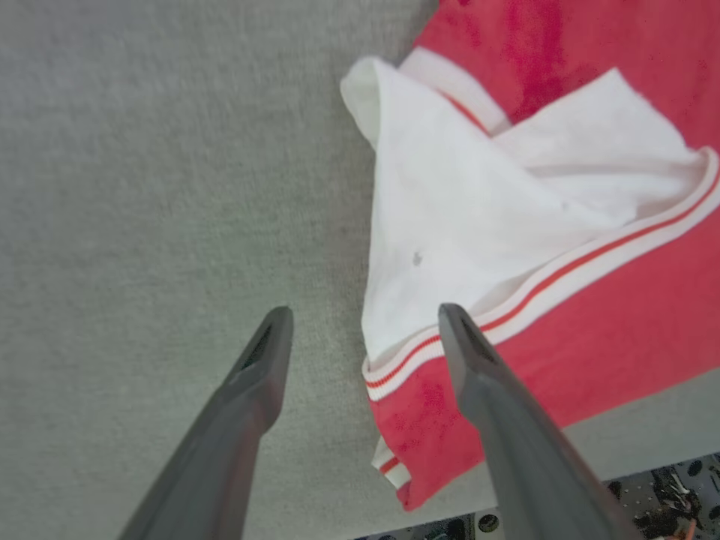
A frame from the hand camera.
Can you tell how far the surface at (x=90, y=230) is from the camera (cm)?

13.2

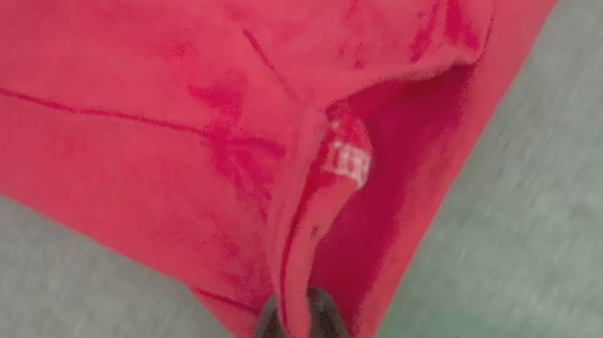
Can you tell how far the surface at (x=489, y=333) is from the camera (cm)?

10.9

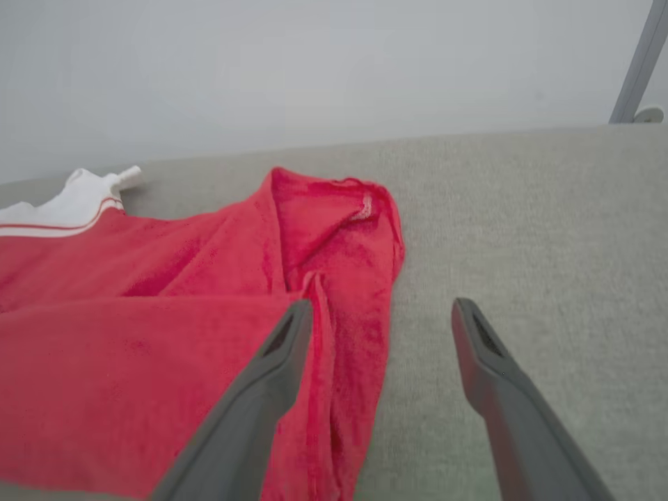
Can you tell how far the surface at (x=536, y=99) is from the camera (cm)?

45.5

